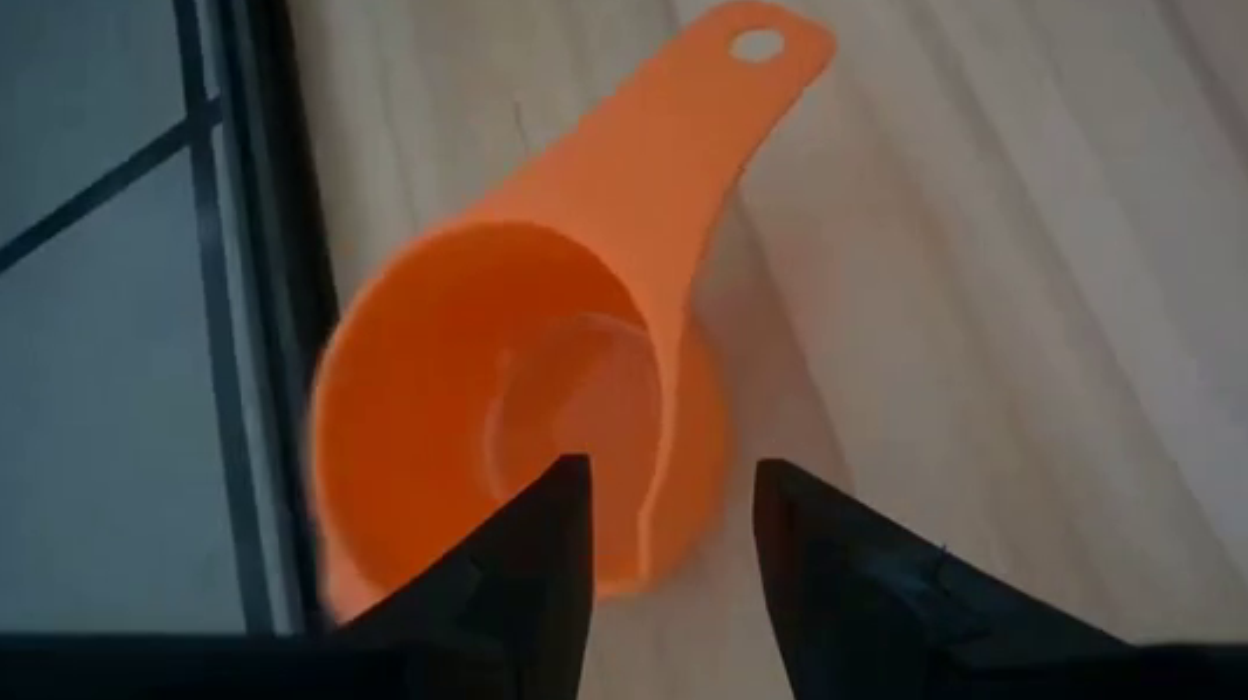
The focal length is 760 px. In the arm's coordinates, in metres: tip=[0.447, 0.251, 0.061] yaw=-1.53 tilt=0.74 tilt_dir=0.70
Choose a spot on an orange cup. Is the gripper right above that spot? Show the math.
Orange cup: pixel (518, 354)
Going straight down, the gripper lands at: (810, 508)
Offset right in the picture ≈ -0.062 m
Offset up in the picture ≈ 0.037 m
Picture right, in the arm's axes = (cos(yaw), sin(yaw)) = (cos(-1.53), sin(-1.53)) = (0.041, -0.999)
Picture up, in the arm's axes = (-sin(yaw), cos(yaw)) = (0.999, 0.041)
Move = offset right · picture right + offset up · picture up = -0.062 · (0.041, -0.999) + 0.037 · (0.999, 0.041) = (0.034, 0.063) m
Target = tip + move = (0.447, 0.251) + (0.034, 0.063) = (0.481, 0.314) m
Distance to move = √(0.034² + 0.063²) = 0.072 m
Lined up (within 0.02 m)? 0.072 ≥ 0.02, so no
